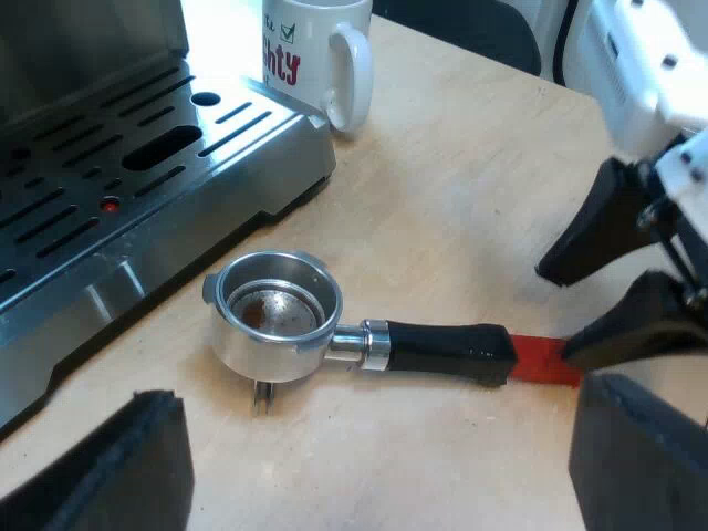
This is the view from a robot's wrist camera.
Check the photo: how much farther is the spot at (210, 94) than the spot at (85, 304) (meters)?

roughly 0.121 metres

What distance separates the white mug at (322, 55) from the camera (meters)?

roughly 0.490 metres

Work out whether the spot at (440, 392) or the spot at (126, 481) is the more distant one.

the spot at (440, 392)

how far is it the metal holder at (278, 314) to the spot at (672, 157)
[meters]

roughly 0.186 metres

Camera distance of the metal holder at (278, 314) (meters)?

roughly 0.327 metres

